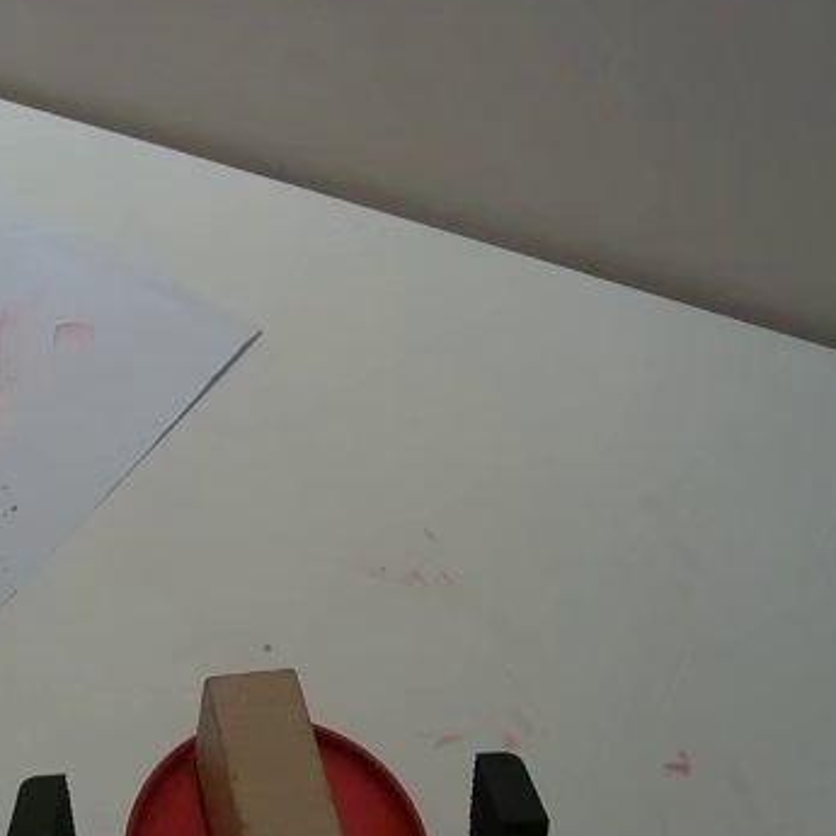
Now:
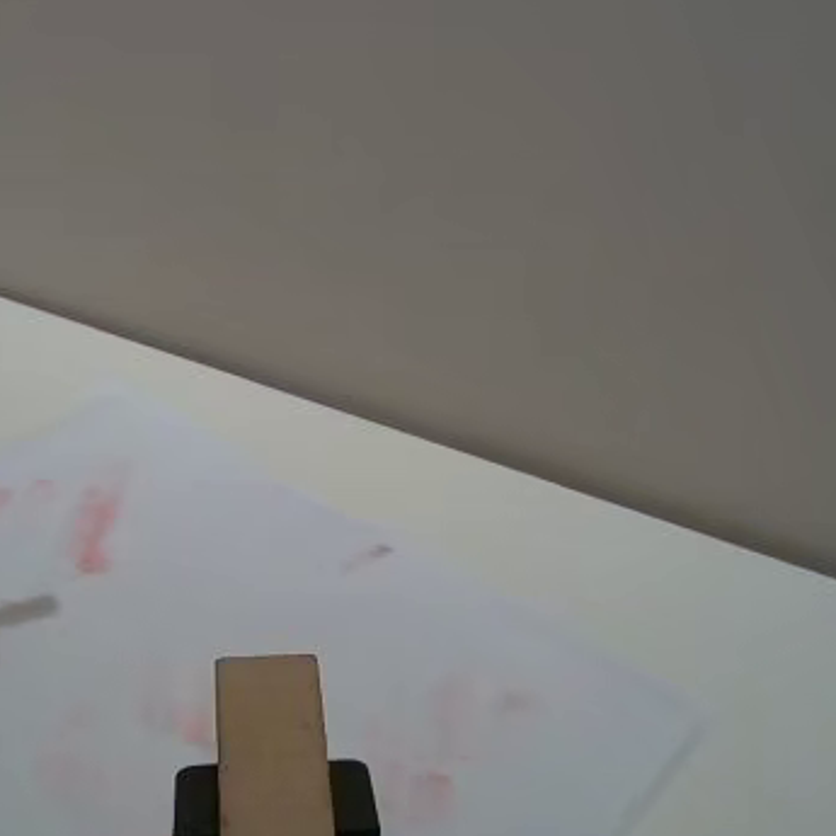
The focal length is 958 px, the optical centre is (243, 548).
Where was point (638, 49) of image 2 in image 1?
out of view
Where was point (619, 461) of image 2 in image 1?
[189, 102]
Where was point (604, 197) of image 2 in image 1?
out of view
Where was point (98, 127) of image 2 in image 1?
out of view
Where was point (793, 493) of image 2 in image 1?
[348, 120]
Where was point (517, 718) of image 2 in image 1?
[73, 341]
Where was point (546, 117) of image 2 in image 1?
out of view
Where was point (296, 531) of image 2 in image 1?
out of view
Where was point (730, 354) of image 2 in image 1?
out of view
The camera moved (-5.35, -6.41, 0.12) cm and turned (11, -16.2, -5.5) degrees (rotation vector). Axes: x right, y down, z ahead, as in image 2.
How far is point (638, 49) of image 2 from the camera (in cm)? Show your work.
Same point in image 1: out of view, so can't triangulate
Estimated depth: about 30.6 cm
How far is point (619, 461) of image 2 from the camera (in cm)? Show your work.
Same point in image 1: (189, 102)
Lens distortion: small
With the camera's turn undone = (189, 102) rotated by (-11, 16.2, 5.5) degrees = (492, 311)
Parallax in y = 311 - 461 = -150 px
Pixels from centre = 311 - 548 = -237 px
Depth = (focal length * move down - pixels from centre * move ahead) / parallax = (958 * (-6.41) - (-237) * 0.12) / (-150) = (-6140.78 - (-28.44)) / (-150) = -6112.34 / (-150) = 40.7 cm
